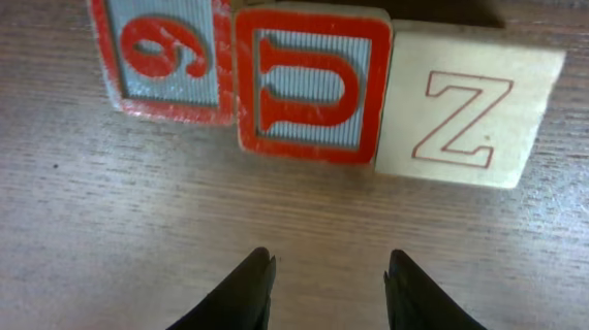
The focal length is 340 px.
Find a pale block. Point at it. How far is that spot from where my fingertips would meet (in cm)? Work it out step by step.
Where the fingertips would meet: pixel (327, 266), depth ≈ 9.5 cm
Pale block: pixel (471, 78), depth ≈ 6.2 cm
Ahead = object depth - fingertip depth = 6.2 - 9.5 = -3.3 cm
Right of the fingertips ≈ 2.7 cm
Down from the fingertips ≈ -4.7 cm
Straight-line distance = sqrt(ahead^2 + right^2 + down^2) = sqrt((-3.3)^2 + 2.7^2 + (-4.7)^2) = 6.3 cm
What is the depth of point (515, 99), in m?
0.063
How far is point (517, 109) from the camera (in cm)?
6.3
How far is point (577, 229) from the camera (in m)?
0.106
